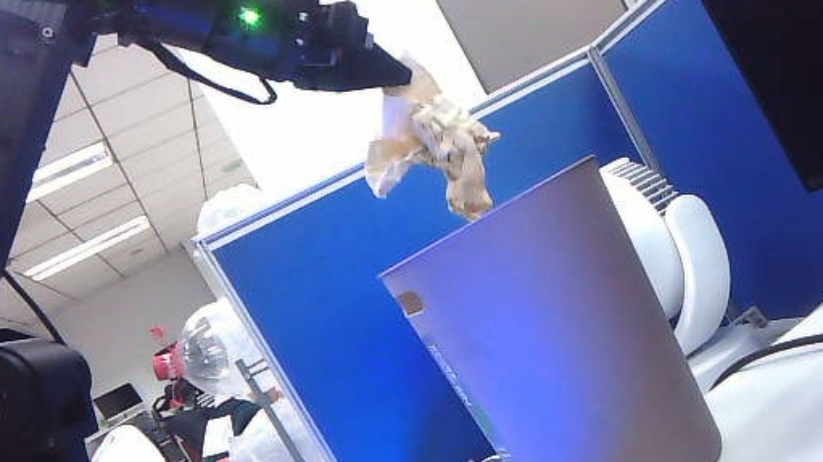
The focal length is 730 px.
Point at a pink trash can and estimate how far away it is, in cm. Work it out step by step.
Position in the image: (561, 366)
Endpoints: (475, 418), (663, 309)
Span in the image = √((663 - 475)² + (418 - 309)²) = 217 px
True span ≈ 16.8 cm
Distance from the camera = focal length · true span / span in the image = 730 · 16.8 / 217 = 56.5 cm
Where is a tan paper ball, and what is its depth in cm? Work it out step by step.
Position in the image: (432, 137)
Endpoints: (382, 125), (485, 150)
Span in the image = √((485 - 382)² + (150 - 125)²) = 106 px
True span ≈ 8.3 cm
Distance from the camera = focal length · true span / span in the image = 730 · 8.3 / 106 = 57.2 cm
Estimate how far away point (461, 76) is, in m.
2.142
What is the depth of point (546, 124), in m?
0.996
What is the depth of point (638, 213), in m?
0.789
